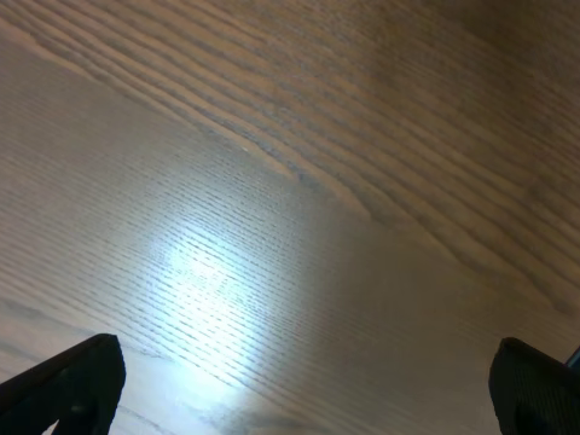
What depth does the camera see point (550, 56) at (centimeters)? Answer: 25 centimetres
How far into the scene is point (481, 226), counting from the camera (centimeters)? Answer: 28 centimetres
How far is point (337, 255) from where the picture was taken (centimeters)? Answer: 30 centimetres
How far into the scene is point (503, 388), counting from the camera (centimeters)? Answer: 9 centimetres
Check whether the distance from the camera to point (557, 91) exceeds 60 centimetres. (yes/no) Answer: No
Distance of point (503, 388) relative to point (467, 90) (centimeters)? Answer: 23 centimetres
